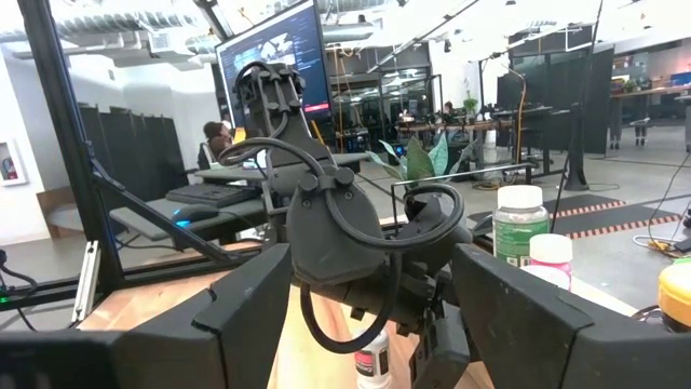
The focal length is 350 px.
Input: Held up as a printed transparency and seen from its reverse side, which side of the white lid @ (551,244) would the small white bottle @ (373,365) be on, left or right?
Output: right
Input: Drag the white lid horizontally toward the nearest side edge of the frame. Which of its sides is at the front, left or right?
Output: right
